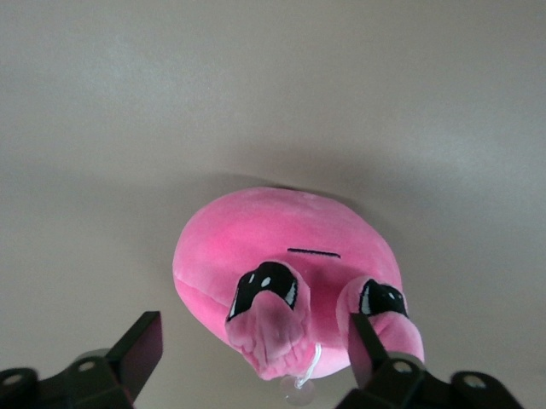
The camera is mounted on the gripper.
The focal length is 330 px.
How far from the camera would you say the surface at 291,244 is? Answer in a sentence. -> The camera sees the surface at 291,244 at a depth of 21.5 cm.
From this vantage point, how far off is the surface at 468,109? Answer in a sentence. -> The estimated depth of the surface at 468,109 from the camera is 32.1 cm.
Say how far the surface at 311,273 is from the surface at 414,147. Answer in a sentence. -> The surface at 311,273 and the surface at 414,147 sit about 19.5 cm from each other.
